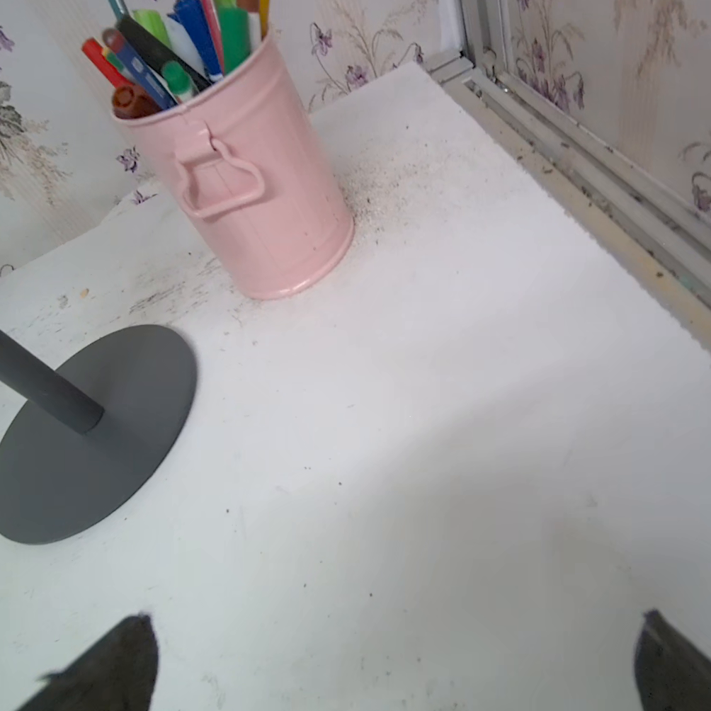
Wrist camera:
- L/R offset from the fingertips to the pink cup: Left by 0.08m
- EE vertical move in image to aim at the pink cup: Up
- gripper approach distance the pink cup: 0.20m
